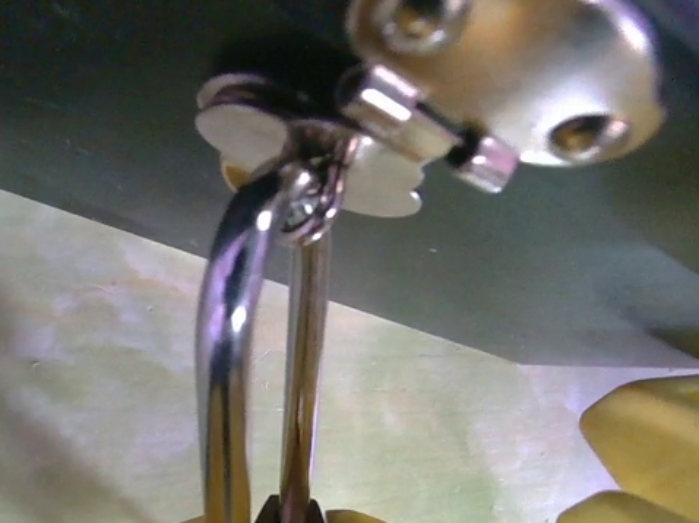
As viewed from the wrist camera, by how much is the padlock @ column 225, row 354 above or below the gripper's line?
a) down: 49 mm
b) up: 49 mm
b
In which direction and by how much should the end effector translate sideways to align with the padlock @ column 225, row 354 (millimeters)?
Left: 4 mm
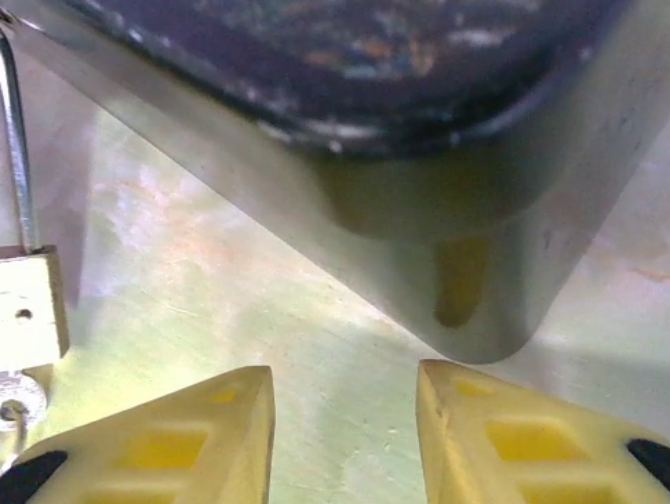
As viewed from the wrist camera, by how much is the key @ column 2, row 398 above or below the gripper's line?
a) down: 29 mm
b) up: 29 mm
a
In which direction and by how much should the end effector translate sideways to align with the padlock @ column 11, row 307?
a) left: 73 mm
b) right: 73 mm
a
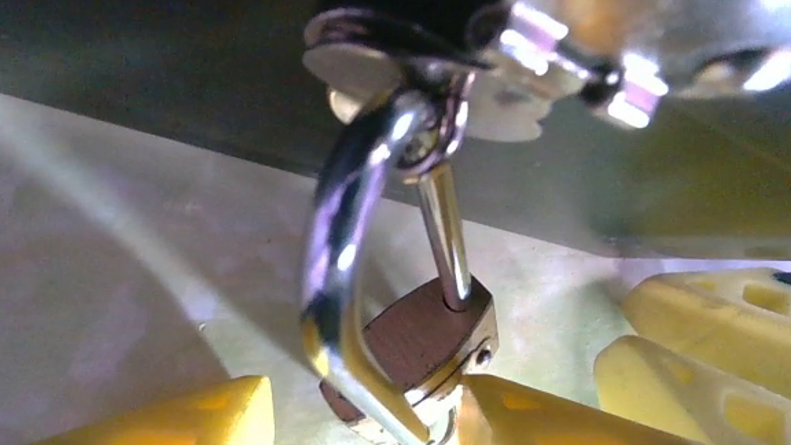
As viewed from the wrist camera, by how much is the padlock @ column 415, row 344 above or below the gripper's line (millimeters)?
Up: 6 mm
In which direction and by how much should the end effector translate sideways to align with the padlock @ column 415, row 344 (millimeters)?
Right: 9 mm
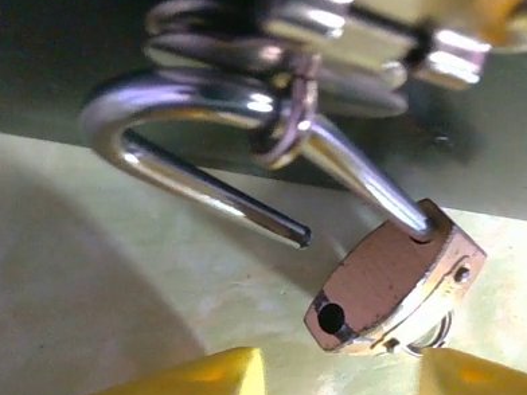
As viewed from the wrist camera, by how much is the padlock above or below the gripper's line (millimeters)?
Up: 11 mm
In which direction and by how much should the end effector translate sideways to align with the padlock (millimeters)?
Right: 9 mm
